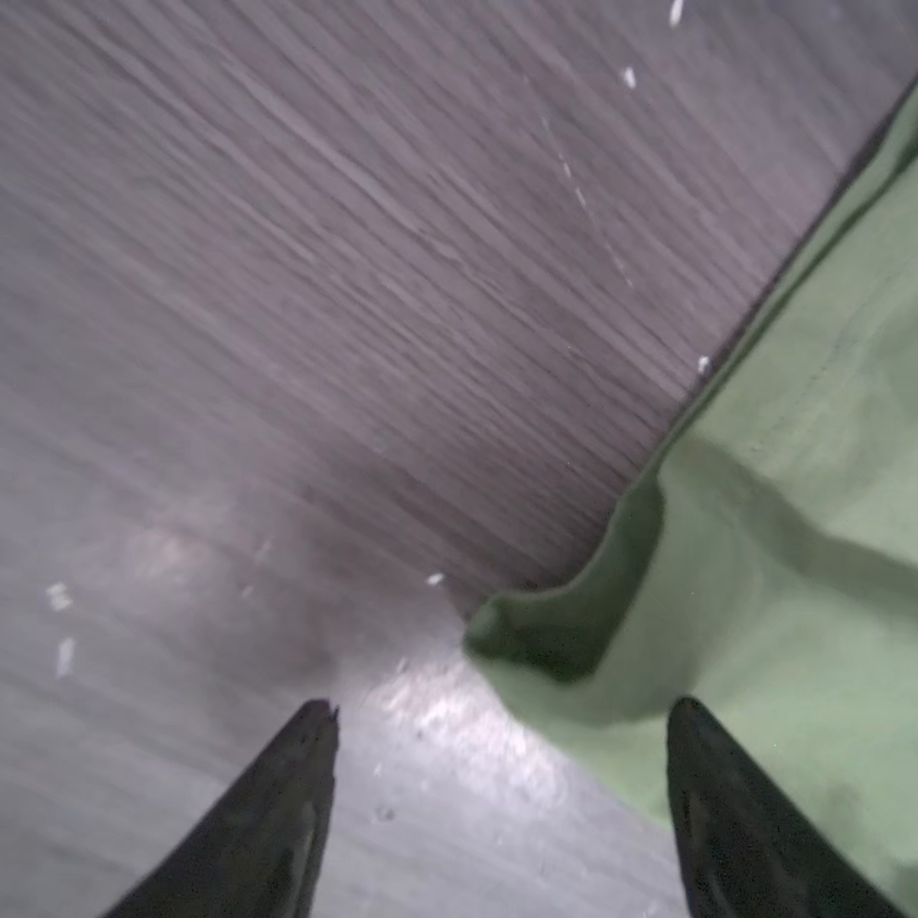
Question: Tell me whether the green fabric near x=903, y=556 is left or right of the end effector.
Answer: Going by the photo, right.

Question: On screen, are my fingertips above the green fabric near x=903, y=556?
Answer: No.

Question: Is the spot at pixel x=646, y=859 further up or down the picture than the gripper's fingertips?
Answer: The spot at pixel x=646, y=859 is further down in the picture.

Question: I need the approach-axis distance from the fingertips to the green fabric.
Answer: 34 millimeters in the pointing direction.

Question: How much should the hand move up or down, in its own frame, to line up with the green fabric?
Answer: Looks like 12 millimeters up.

